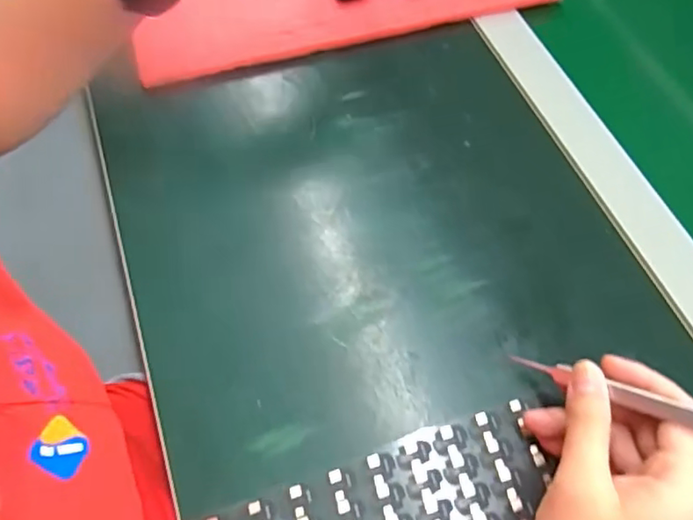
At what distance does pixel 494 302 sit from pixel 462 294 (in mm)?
20

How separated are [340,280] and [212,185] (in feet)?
0.371

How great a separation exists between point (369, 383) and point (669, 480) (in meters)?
0.156

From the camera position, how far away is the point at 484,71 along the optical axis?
0.424m

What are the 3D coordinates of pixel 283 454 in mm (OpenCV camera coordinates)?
(-31, 100, 320)

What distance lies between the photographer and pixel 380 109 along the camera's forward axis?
1.374 feet

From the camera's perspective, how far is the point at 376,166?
399 mm

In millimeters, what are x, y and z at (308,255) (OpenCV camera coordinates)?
(-22, -4, 370)

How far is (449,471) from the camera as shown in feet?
1.026

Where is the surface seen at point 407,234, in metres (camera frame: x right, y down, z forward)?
(0.041, -0.017, 0.376)

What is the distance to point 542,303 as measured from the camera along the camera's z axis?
349 mm

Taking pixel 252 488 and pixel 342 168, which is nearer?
pixel 252 488

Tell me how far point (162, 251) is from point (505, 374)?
221 mm

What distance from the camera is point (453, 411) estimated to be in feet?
1.068

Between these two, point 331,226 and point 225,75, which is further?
point 225,75

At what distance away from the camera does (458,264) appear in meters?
0.363

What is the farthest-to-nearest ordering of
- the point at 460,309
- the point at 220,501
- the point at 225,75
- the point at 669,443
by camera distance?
the point at 225,75
the point at 460,309
the point at 220,501
the point at 669,443

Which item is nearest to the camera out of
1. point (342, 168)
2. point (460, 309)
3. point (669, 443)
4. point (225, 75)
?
point (669, 443)

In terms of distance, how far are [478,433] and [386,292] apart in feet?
0.315

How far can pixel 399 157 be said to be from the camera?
0.403 m

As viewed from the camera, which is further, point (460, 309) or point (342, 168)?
point (342, 168)

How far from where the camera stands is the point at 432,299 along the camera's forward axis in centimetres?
35.4

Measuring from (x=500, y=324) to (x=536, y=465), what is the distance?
3.10 inches
